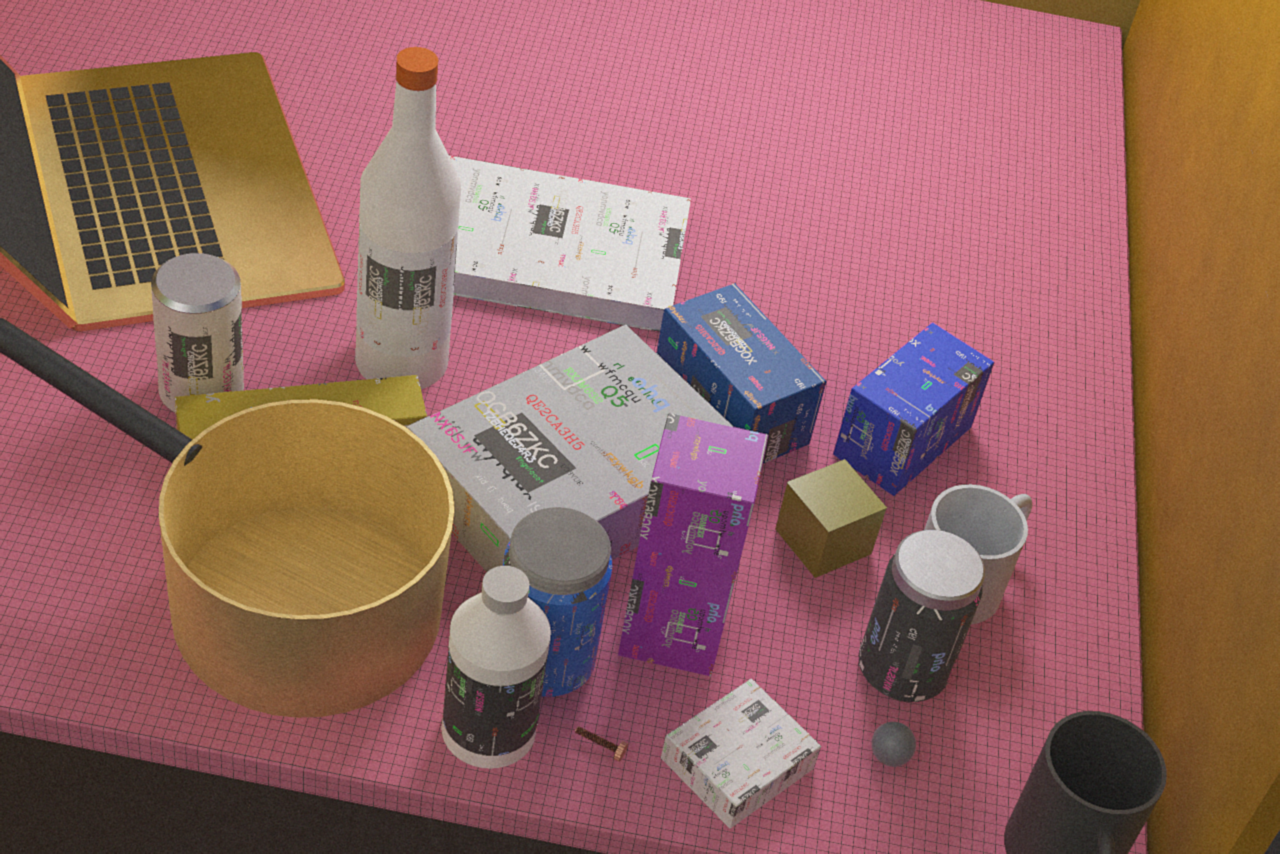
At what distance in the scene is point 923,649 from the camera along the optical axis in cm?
140.3

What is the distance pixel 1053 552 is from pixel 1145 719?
153mm

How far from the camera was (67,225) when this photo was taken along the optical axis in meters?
1.68

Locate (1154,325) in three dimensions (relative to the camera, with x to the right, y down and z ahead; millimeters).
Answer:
(447, -88, 1726)

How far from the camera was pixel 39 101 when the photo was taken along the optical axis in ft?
5.86

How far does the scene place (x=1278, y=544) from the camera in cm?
126.4

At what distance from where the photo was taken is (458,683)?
1.32 m

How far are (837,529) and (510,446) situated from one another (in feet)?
0.83

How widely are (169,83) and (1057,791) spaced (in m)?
1.04

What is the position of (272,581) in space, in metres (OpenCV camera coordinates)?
(-0.269, 0.113, 1.454)

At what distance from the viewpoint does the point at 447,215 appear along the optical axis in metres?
1.49

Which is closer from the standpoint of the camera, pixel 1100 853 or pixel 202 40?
pixel 1100 853

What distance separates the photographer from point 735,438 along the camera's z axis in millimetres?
1350

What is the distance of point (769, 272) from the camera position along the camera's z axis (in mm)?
1766

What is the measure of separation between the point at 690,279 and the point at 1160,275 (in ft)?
1.35

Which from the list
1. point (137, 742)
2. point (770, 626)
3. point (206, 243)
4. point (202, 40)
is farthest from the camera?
point (202, 40)

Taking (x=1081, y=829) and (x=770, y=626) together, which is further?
(x=770, y=626)
